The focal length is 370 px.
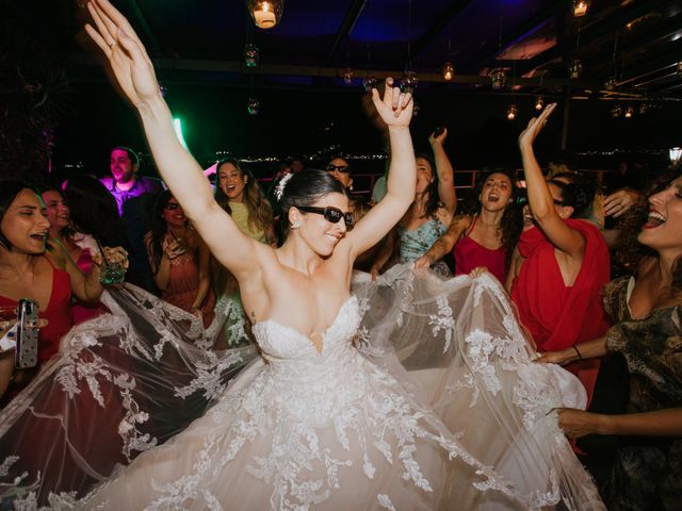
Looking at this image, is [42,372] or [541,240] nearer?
[42,372]

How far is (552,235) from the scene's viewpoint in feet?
6.94

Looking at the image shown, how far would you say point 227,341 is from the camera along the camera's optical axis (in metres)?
2.47

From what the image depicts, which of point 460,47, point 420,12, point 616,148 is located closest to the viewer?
point 420,12

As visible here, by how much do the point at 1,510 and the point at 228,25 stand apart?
7954 millimetres

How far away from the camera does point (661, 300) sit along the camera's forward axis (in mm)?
1574

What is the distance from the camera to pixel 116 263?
2104 mm

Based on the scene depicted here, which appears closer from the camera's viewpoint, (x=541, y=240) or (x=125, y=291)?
(x=125, y=291)

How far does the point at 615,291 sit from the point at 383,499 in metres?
1.52

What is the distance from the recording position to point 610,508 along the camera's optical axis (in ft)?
5.53

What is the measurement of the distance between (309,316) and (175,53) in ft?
30.4

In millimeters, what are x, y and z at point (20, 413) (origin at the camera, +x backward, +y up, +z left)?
(-1407, -600, 1215)

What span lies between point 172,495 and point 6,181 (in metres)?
1.76

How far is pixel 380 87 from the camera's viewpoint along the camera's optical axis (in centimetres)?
812

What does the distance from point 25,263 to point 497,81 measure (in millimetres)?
7579

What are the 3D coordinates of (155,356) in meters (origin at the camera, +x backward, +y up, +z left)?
(-1.98, -0.54, 0.99)

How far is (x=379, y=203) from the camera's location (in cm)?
192

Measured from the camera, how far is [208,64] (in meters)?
8.81

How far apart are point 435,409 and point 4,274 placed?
7.46 feet

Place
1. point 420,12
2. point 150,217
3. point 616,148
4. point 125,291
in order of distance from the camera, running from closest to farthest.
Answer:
point 125,291
point 150,217
point 420,12
point 616,148

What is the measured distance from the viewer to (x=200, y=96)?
415 inches

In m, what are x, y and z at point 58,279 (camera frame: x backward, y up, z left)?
(-2.09, -0.14, 1.60)

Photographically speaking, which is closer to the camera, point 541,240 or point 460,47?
point 541,240
